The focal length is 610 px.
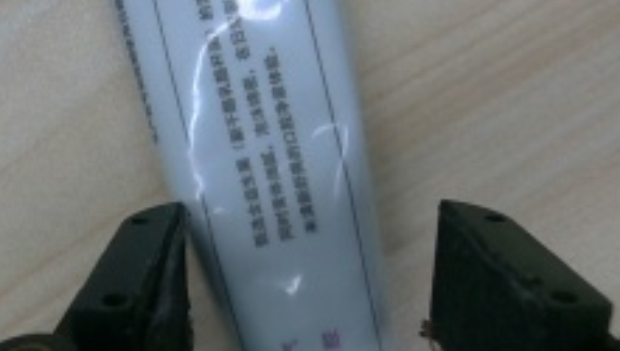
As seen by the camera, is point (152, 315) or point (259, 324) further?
point (259, 324)

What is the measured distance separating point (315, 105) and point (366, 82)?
0.023 metres

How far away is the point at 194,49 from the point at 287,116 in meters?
0.019

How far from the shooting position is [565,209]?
0.130m

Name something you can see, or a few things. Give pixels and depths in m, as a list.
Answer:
- printed tube (273, 133): 0.102 m

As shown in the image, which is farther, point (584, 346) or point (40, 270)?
point (40, 270)

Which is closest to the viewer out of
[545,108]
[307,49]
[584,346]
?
[584,346]

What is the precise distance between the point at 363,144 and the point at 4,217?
0.238ft

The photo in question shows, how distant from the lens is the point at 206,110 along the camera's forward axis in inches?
4.00

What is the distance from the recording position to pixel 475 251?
3.37 inches

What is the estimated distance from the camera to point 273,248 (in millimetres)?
103

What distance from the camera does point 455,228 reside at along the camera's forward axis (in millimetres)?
92

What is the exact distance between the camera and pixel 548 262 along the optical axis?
3.16 inches

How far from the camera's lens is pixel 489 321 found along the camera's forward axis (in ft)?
0.269

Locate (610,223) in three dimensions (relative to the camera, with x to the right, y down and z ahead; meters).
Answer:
(0.062, 0.010, 0.131)

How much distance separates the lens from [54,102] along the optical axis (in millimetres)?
116

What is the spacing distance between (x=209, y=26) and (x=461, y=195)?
0.201 feet

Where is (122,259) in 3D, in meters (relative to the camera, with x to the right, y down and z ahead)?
(-0.025, 0.011, 0.077)
